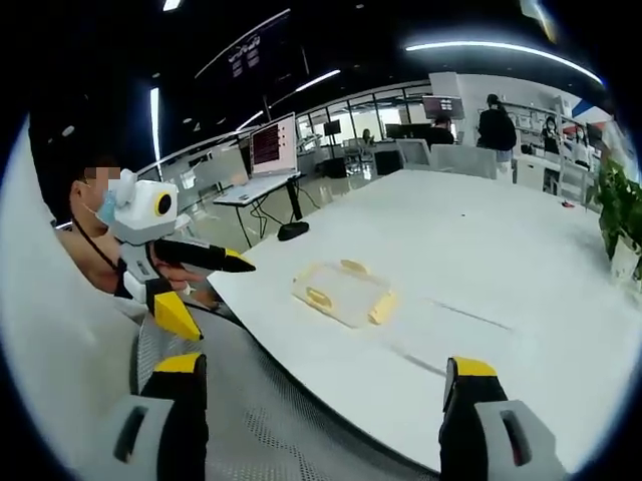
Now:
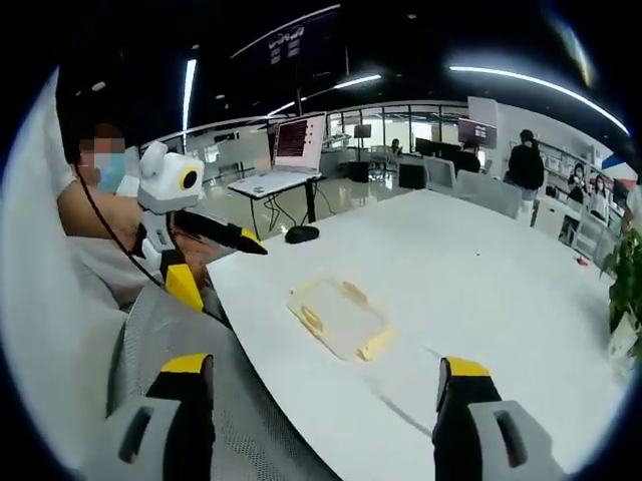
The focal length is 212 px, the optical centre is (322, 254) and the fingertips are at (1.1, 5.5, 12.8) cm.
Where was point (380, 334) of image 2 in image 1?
[385, 297]
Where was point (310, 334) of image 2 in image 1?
[319, 312]
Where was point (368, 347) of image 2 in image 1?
[377, 311]
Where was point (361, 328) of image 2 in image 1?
[366, 296]
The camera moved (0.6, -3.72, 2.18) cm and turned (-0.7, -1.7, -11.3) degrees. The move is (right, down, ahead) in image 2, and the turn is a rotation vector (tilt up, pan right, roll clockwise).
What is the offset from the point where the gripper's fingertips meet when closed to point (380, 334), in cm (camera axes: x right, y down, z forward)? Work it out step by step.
Same point in image 1: (385, 297)
Lens distortion: too large to triangulate
Depth ≈ 30.2 cm
Right of the camera ≈ 9.0 cm
Down from the camera ≈ 12.3 cm
From the fingertips = (right, down, depth) - fingertips = (9.0, 12.3, 30.2) - (1.1, 5.5, 12.8) = (7.9, 6.8, 17.4) cm
Would closing now pinch that exact spot? no
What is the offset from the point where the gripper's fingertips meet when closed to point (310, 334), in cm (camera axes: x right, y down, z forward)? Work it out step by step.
Same point in image 1: (319, 312)
Lens distortion: too large to triangulate
Depth ≈ 32.1 cm
Right of the camera ≈ -1.8 cm
Down from the camera ≈ 12.7 cm
From the fingertips = (right, down, depth) - fingertips = (-1.8, 12.7, 32.1) - (1.1, 5.5, 12.8) = (-2.9, 7.2, 19.3) cm
Would closing now pinch that exact spot? no
